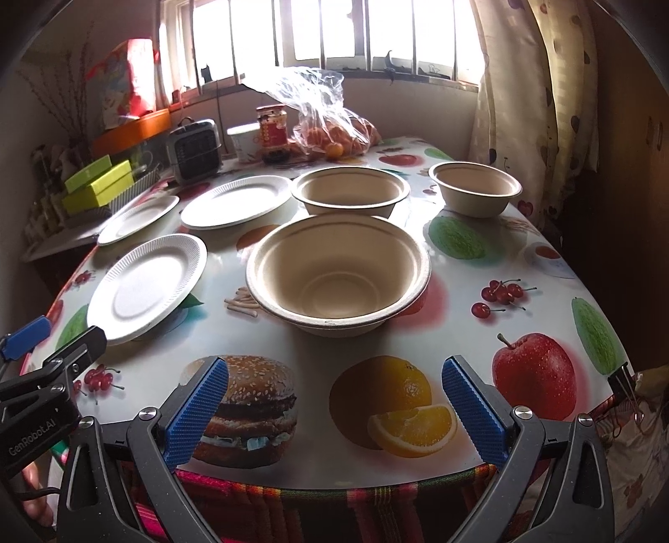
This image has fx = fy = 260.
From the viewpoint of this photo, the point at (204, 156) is 46.1 cm away.
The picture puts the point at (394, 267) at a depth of 20.6 cm.
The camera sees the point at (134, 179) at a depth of 54.0 cm.
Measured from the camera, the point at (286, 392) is 15.5 cm away.
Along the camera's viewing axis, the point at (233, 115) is 66.5 cm out.
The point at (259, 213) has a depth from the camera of 29.8 cm.
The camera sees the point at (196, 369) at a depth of 16.6 cm.
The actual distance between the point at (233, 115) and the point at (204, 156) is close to 34.4 cm.
